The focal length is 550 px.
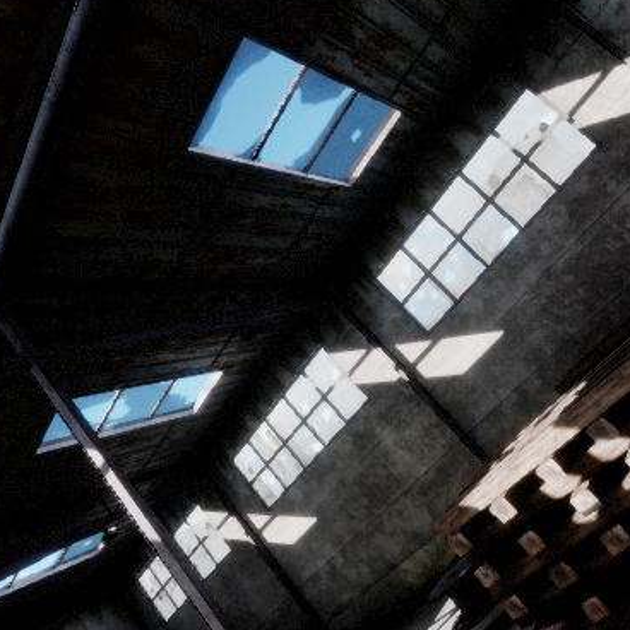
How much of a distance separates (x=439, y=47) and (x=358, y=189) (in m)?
3.31

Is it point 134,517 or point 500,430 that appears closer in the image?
point 134,517

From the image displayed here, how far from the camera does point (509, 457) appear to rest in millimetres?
6584

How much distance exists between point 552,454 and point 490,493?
0.94 metres

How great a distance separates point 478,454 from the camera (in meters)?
12.6

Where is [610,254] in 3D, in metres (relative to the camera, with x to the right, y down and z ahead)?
(6.00, -1.22, 10.64)

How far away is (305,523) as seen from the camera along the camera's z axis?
53.3 feet

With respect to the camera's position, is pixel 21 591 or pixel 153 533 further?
pixel 21 591

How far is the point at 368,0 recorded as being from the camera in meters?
8.63

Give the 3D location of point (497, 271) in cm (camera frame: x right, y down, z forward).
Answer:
(412, -97, 1199)

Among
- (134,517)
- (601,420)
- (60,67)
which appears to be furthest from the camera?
(134,517)

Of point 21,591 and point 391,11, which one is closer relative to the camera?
point 391,11

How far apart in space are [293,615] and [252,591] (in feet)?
5.49

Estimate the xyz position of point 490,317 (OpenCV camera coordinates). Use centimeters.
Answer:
(405, 7, 1223)

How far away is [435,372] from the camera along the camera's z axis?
13.2 m

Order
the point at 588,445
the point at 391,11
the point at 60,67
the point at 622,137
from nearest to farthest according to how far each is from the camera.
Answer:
the point at 588,445, the point at 60,67, the point at 391,11, the point at 622,137

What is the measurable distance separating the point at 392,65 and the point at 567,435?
24.2ft

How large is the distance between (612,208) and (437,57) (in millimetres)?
4541

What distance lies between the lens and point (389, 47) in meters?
9.63

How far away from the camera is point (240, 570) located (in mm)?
18142

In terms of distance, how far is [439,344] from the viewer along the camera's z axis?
13.0 meters

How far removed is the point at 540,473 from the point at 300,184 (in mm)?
7349

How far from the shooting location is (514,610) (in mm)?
6096
